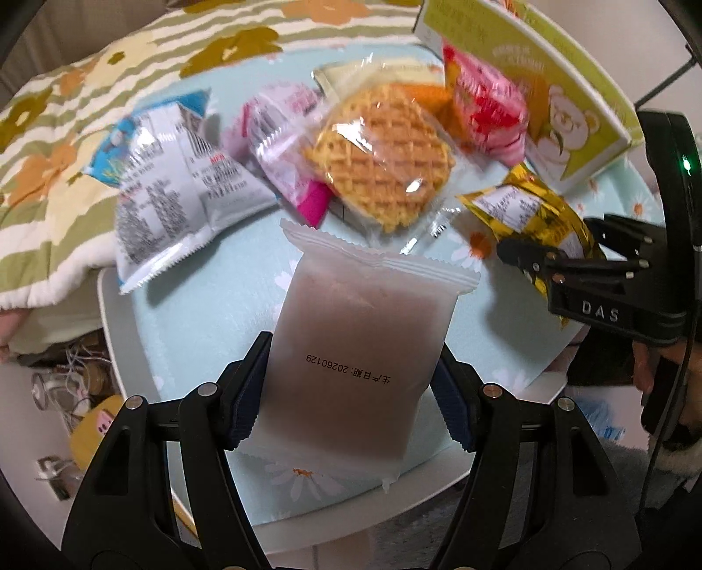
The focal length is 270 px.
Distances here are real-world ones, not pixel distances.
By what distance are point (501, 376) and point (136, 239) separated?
261 millimetres

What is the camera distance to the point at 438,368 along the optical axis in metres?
0.091

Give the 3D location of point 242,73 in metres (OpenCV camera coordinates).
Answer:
(-0.118, -0.211, 0.217)

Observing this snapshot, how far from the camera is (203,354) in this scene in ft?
0.486

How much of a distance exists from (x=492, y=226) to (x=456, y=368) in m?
0.125

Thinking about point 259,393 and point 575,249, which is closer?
point 259,393

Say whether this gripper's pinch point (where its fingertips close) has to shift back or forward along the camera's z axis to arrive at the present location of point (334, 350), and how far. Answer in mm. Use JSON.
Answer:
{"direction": "back", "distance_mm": 38}

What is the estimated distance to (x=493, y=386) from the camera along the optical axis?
71mm

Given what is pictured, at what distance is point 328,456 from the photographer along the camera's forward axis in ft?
0.277

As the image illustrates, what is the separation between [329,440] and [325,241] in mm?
78

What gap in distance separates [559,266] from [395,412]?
118 millimetres

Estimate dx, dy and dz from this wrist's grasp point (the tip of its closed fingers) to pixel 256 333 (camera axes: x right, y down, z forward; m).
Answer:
(-0.060, 0.005, 0.028)

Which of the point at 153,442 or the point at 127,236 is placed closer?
the point at 153,442

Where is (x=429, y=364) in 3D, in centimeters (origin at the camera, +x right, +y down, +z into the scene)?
(2.8, 3.5, 9.3)

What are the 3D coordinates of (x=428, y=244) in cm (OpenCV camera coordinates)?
(5.6, -1.9, 19.6)

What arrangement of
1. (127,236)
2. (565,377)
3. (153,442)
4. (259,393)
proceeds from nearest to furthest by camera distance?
(153,442)
(259,393)
(127,236)
(565,377)

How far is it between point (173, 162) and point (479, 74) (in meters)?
0.245

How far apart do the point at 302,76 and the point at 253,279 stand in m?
0.214

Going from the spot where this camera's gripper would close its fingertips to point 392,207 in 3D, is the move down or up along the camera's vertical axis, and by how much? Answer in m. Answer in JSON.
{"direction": "up", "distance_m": 0.075}

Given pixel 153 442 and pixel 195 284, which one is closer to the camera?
pixel 153 442

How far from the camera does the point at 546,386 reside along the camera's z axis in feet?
0.509

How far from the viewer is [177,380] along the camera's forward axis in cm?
13.9

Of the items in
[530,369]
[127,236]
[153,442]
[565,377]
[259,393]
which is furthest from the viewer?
[530,369]

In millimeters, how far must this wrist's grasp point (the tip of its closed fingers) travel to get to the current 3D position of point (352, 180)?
95

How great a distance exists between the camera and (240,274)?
0.167 m

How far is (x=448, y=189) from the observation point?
0.214 m

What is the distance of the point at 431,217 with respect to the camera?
0.665 feet
